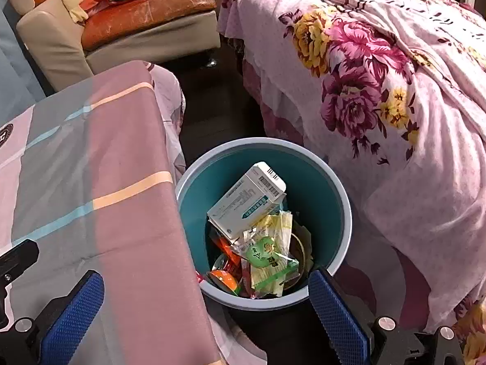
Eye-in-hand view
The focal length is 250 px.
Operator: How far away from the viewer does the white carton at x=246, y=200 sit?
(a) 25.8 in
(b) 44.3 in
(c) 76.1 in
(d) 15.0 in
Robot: (d)
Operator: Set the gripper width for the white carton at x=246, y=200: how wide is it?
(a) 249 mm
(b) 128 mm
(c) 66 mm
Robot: (c)
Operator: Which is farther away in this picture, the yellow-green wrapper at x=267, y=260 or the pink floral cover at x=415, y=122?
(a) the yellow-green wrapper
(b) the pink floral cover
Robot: (a)
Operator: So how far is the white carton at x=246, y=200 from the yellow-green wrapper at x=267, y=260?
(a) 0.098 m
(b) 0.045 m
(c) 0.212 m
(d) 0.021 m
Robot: (a)
